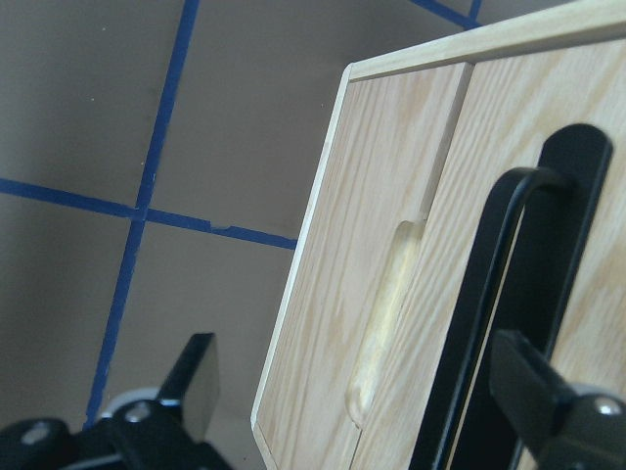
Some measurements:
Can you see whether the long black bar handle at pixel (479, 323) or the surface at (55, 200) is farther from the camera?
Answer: The surface at (55, 200)
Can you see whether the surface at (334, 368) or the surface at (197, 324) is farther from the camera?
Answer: The surface at (197, 324)
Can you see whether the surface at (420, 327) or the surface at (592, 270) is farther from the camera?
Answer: The surface at (420, 327)
